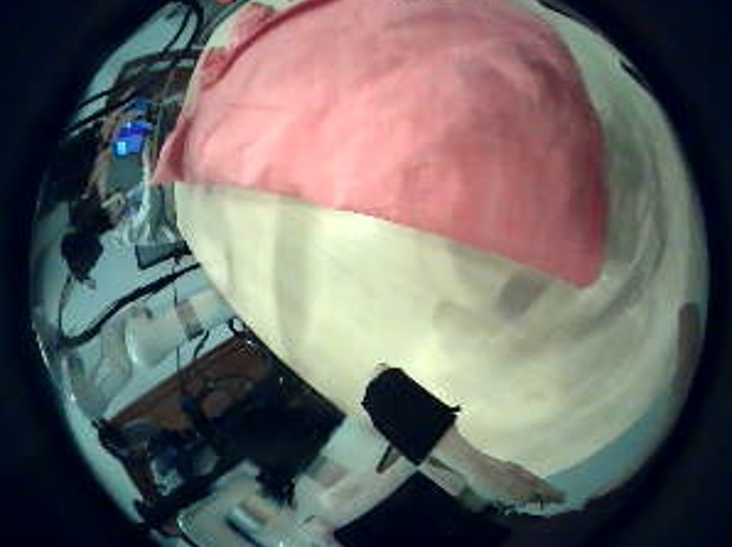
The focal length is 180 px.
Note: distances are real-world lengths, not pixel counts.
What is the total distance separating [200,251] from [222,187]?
273 mm

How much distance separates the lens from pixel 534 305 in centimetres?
8.9

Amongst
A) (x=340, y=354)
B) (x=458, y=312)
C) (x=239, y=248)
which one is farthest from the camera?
(x=239, y=248)

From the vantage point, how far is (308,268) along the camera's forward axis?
17.7 centimetres

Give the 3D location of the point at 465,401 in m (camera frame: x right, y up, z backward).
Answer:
(0.093, -0.120, -0.139)

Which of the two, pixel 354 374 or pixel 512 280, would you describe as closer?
pixel 512 280

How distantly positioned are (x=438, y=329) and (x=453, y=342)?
0.015m

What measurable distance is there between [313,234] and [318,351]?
0.153 metres

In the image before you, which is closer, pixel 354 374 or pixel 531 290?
pixel 531 290

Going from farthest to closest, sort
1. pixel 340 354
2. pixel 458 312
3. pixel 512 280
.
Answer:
1. pixel 340 354
2. pixel 458 312
3. pixel 512 280

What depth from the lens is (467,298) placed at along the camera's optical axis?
111 mm

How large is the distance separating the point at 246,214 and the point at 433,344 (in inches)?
9.88

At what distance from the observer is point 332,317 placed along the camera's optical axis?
0.184 meters

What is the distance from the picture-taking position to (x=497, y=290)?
0.328 ft

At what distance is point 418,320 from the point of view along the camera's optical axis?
13.6 centimetres

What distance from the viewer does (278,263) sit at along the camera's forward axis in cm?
20.0

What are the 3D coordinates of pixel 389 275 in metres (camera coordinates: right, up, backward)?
(0.017, -0.002, -0.135)

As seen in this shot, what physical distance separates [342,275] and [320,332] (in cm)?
8.7

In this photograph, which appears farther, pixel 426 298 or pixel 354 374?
pixel 354 374

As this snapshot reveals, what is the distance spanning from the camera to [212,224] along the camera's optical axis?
0.276m

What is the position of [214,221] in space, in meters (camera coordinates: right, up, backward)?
(-0.269, 0.092, -0.266)

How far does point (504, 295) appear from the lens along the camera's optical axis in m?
0.098

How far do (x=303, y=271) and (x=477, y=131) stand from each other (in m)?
0.180
